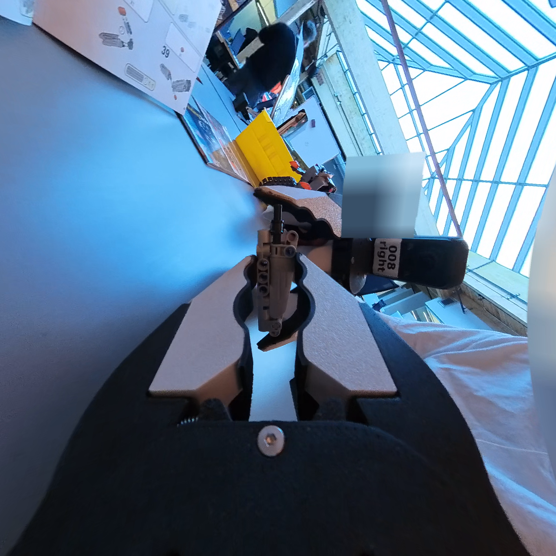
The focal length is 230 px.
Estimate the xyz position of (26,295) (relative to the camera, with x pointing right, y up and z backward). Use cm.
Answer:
(-9.3, -0.6, -8.6)

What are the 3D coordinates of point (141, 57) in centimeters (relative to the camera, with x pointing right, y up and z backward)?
(-12.7, 20.5, -21.7)

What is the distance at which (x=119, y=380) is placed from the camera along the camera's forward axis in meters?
0.066

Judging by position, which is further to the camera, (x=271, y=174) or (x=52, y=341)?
(x=271, y=174)

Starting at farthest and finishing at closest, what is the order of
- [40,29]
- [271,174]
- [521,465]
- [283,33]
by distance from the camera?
[283,33] → [271,174] → [521,465] → [40,29]

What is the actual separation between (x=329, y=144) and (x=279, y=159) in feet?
11.883

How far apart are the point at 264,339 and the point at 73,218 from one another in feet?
0.410

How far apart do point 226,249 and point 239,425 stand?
0.216 meters

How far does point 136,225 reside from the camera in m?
0.152

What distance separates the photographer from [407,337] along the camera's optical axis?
404mm

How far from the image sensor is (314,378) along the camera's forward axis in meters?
0.070

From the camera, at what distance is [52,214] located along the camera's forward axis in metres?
0.108

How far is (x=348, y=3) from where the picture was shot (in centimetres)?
472.8

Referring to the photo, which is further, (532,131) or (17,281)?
(532,131)

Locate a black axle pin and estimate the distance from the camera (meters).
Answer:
(276, 221), 0.134 meters

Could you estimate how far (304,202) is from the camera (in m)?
0.153

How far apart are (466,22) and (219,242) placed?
781.7cm

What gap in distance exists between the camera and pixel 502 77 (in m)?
4.967
